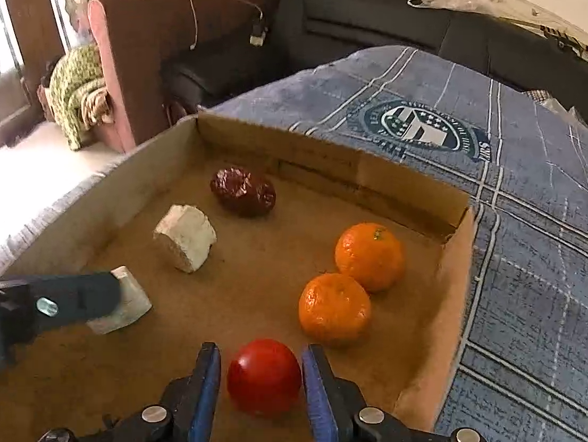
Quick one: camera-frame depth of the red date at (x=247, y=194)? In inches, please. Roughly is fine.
Roughly 7in.
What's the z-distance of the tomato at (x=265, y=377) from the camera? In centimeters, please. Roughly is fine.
Roughly 12cm.
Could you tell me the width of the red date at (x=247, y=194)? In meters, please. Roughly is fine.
Roughly 0.03m.
